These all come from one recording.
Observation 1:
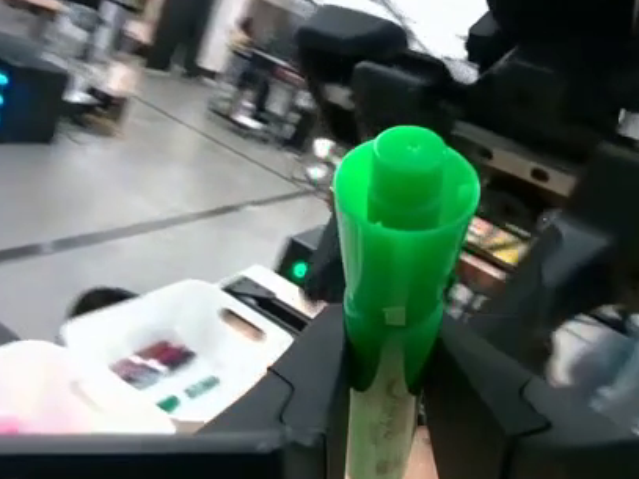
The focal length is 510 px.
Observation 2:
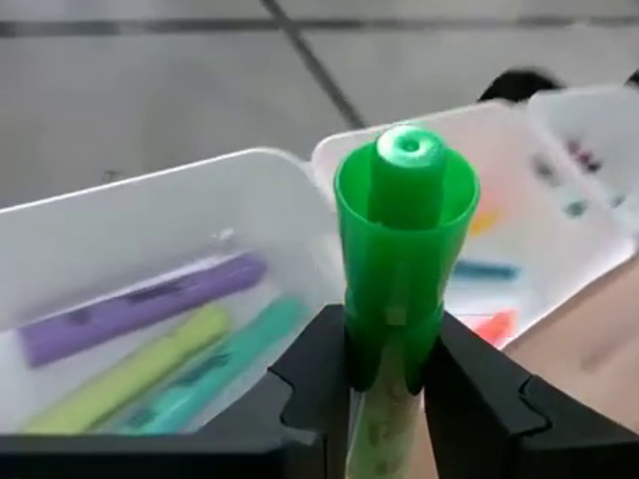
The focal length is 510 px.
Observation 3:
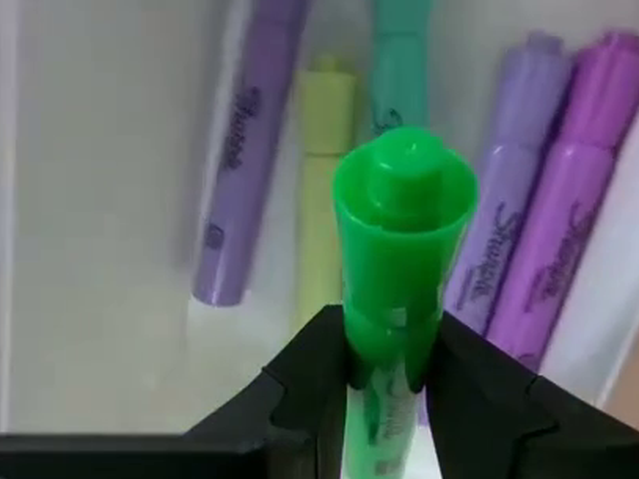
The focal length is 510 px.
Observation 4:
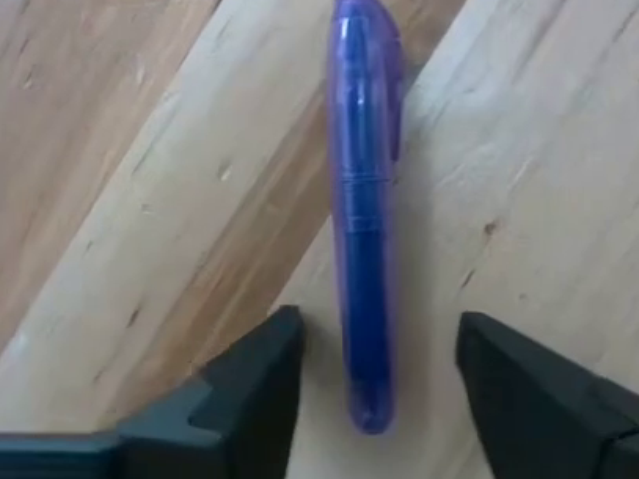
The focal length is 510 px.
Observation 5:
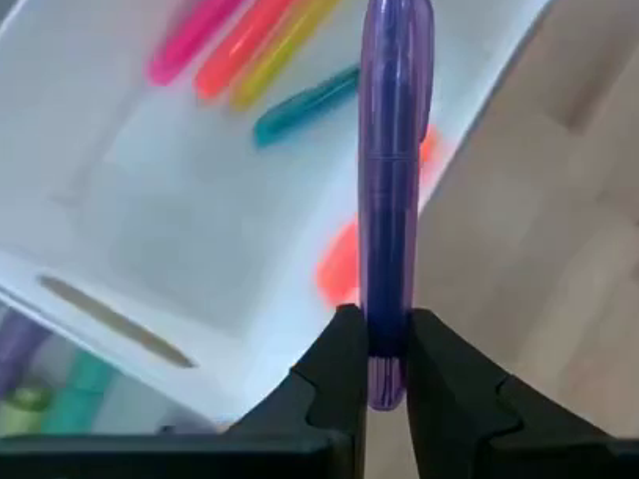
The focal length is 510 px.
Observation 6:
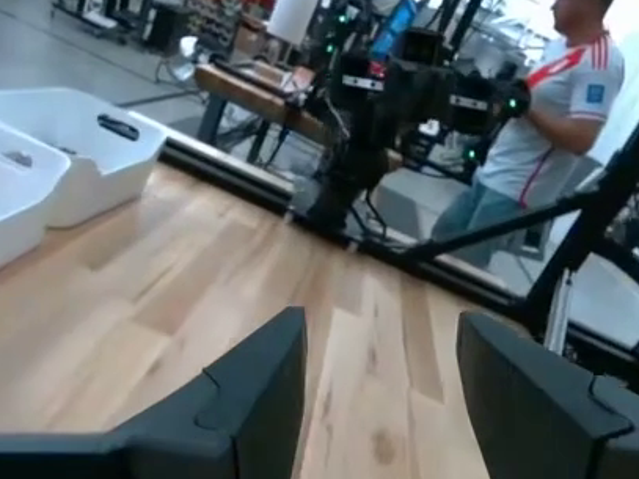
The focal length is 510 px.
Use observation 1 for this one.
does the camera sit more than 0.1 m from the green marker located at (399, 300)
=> no
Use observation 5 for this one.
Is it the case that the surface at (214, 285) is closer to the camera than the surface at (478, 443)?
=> no
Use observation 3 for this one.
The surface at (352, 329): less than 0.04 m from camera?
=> no
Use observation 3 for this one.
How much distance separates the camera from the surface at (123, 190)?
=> 0.14 m
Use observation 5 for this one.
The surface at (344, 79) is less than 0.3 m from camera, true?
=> yes
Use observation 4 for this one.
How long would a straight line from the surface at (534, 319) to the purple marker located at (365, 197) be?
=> 0.04 m
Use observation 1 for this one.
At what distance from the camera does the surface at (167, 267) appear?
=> 2.49 m
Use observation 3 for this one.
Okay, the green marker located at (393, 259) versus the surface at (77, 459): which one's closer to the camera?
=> the surface at (77, 459)
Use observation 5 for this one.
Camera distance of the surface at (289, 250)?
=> 0.22 m
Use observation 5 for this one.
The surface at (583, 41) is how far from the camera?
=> 0.23 m
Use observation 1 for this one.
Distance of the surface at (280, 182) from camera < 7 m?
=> yes
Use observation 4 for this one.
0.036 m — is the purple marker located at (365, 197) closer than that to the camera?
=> no
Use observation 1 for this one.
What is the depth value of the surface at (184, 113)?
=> 4.95 m
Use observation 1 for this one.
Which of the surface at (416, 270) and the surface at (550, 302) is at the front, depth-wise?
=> the surface at (416, 270)
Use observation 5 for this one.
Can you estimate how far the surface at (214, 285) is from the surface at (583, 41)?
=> 0.20 m
